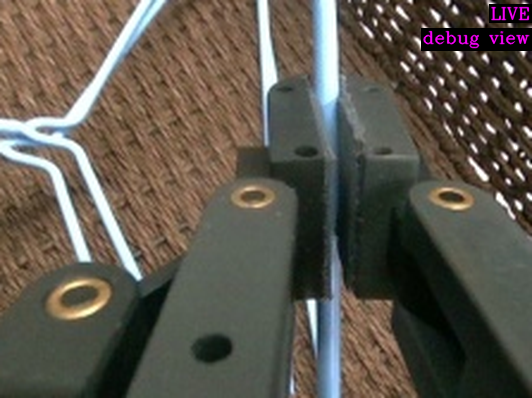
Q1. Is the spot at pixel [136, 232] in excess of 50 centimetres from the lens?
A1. no

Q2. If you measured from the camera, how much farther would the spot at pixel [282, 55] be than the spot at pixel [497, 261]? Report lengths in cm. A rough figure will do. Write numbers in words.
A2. twenty-three centimetres

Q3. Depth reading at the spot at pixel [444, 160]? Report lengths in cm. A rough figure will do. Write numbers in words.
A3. twenty-eight centimetres

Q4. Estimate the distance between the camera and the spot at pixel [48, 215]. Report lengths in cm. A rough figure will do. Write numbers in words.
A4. twenty-four centimetres

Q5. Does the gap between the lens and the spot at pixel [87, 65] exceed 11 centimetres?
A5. yes

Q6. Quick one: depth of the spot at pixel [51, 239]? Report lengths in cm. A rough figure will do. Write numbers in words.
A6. twenty-four centimetres

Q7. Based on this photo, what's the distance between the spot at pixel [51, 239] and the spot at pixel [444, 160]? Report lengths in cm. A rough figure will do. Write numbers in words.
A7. twenty centimetres

